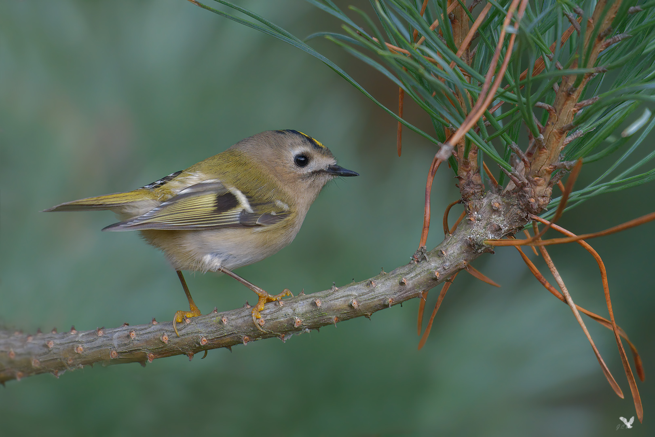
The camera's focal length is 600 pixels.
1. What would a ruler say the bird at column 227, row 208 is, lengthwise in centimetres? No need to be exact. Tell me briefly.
Probably 9 centimetres.
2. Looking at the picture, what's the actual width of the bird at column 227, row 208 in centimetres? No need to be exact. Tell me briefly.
5 centimetres
